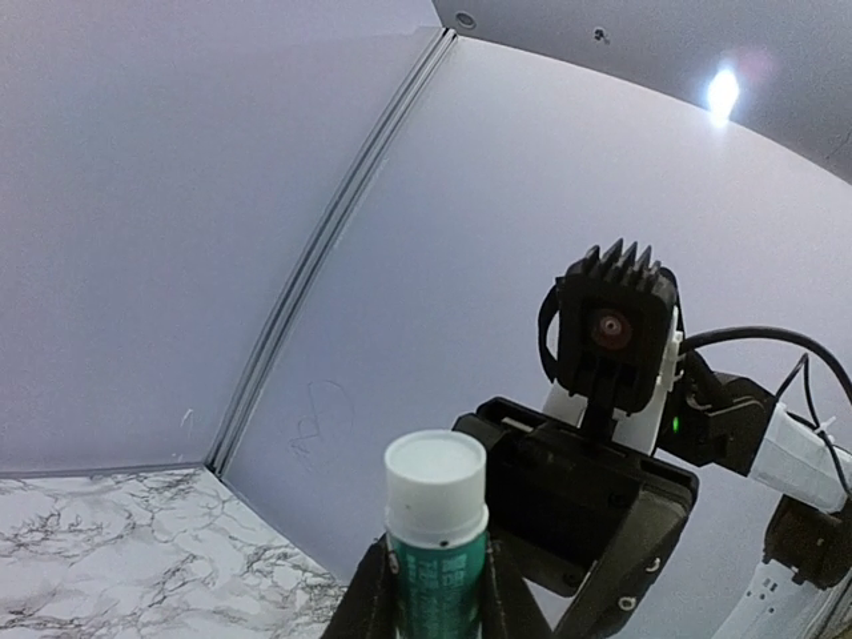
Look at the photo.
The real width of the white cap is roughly 1.6cm.
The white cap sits 7.2cm from the camera.
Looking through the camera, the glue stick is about 6.9cm away.
